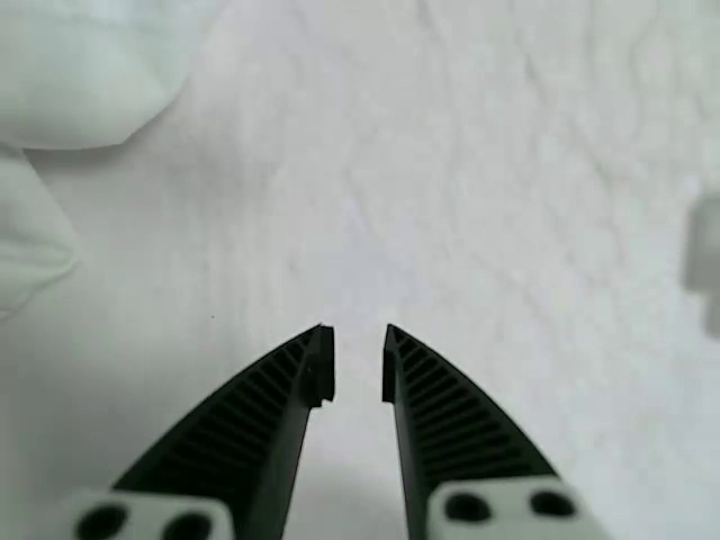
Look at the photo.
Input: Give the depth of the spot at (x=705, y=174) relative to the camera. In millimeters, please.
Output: 175 mm
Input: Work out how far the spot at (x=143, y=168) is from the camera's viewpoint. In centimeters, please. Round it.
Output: 18 cm
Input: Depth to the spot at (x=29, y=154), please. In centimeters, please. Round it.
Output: 18 cm
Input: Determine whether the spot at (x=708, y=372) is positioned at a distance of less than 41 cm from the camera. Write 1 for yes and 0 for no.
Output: 1
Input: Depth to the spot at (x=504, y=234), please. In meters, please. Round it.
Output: 0.18 m
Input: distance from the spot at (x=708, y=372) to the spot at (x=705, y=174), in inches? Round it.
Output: 3 in
